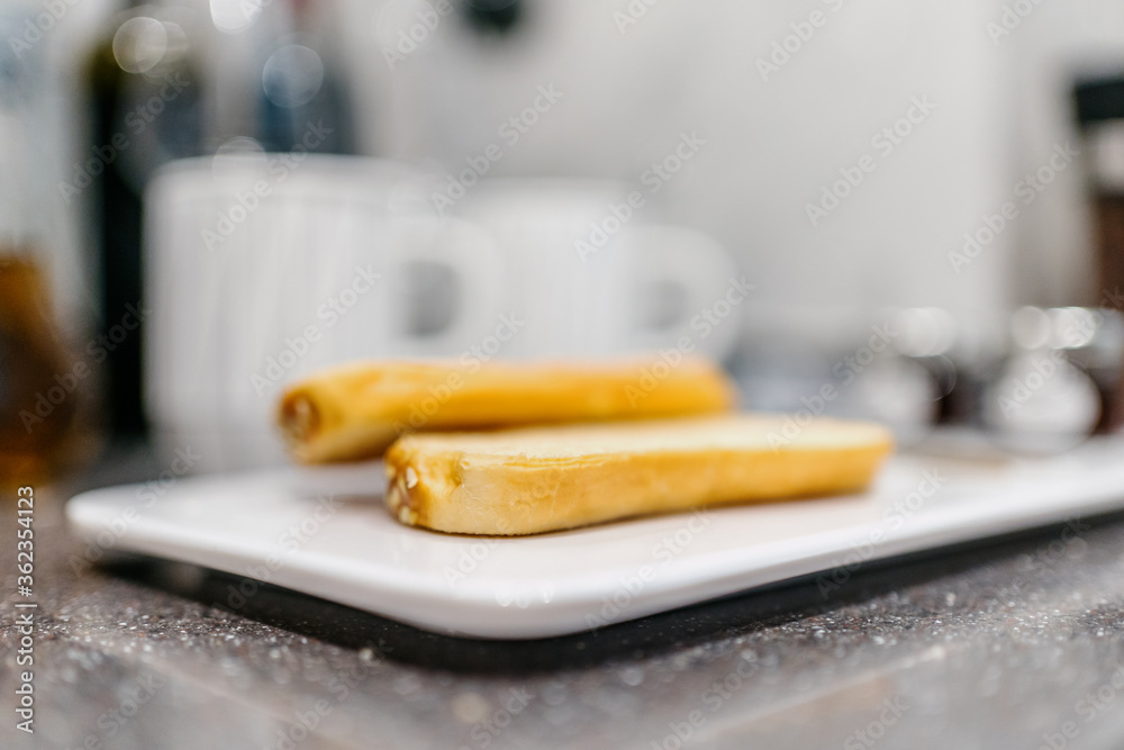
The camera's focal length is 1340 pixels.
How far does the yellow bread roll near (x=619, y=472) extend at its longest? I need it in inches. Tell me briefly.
I make the yellow bread roll near (x=619, y=472) about 5 inches.
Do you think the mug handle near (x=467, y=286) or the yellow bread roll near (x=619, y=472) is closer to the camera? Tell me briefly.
Closer: the yellow bread roll
